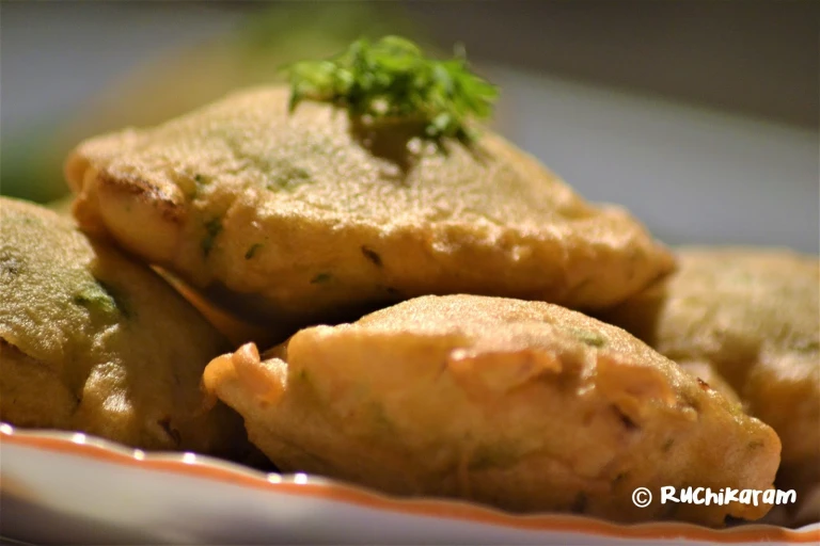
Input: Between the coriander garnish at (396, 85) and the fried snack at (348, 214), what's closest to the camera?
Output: The fried snack.
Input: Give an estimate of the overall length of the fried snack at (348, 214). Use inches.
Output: 2.9 in.
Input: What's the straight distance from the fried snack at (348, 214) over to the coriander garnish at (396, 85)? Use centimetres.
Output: 3.1 cm.
